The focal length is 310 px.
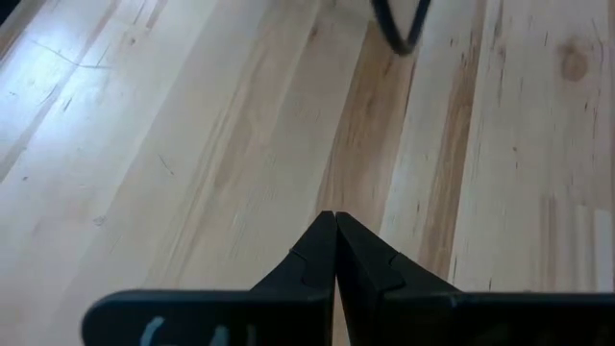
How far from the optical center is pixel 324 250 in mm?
74

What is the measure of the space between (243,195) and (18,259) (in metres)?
0.15

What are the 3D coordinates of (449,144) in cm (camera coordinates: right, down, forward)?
(9.5, -2.2, 21.0)

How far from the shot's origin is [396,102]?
0.23 metres

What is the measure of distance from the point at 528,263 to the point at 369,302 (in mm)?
165

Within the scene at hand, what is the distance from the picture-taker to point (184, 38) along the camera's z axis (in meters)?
0.26

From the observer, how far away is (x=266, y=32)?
25.6cm

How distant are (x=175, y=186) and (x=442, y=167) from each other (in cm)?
18.1

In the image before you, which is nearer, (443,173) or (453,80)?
(443,173)

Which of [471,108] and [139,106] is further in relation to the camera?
[139,106]

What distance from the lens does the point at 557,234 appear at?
0.608ft

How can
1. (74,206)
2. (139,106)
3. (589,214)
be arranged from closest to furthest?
(589,214) < (74,206) < (139,106)

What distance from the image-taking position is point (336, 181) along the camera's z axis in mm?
207

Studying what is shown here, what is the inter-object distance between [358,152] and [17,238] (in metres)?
0.24

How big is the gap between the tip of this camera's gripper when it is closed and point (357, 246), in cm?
3.2

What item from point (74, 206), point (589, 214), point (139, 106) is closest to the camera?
point (589, 214)

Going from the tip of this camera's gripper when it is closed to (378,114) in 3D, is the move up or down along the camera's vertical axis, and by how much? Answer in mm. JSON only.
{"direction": "up", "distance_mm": 63}

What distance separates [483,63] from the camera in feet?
0.76

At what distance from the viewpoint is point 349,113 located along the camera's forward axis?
0.735 ft

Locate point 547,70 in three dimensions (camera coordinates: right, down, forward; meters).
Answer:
(0.174, -0.077, 0.225)

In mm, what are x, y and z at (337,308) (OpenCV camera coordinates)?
(17, 77, 181)

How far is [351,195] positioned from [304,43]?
0.13 meters

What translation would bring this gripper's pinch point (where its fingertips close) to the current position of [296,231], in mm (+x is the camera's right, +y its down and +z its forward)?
(-18, 16, 88)

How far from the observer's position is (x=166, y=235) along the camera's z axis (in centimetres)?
20.2

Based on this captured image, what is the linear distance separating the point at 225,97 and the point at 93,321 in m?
0.22

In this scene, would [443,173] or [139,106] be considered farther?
[139,106]

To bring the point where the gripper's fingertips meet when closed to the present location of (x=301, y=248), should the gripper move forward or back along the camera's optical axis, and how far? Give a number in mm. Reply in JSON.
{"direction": "back", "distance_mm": 34}
